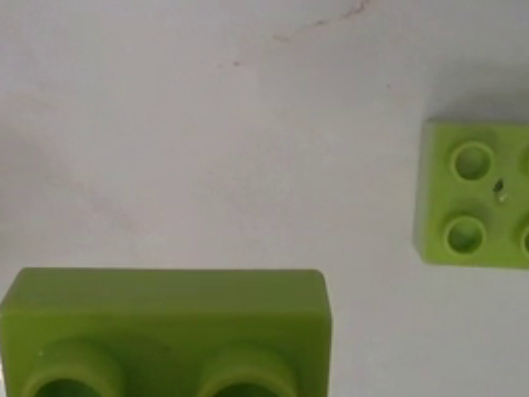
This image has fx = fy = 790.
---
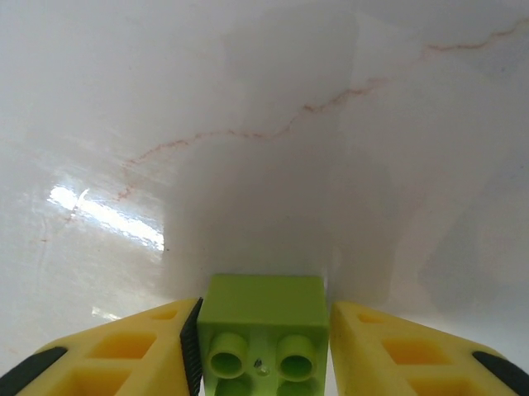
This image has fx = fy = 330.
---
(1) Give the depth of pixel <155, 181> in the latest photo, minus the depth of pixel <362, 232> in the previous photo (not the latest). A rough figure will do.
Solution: -12 cm.
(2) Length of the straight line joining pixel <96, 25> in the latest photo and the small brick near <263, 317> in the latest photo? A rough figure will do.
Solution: 8 cm.
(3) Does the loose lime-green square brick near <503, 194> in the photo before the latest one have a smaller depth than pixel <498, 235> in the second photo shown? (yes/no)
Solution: No.
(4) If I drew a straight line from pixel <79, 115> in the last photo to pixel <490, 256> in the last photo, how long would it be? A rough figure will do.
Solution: 11 cm.
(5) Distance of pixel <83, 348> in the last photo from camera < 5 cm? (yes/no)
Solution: No.
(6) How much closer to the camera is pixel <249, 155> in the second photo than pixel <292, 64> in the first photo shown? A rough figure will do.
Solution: 12 cm.
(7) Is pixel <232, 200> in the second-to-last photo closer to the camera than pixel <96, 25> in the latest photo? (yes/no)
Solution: No.
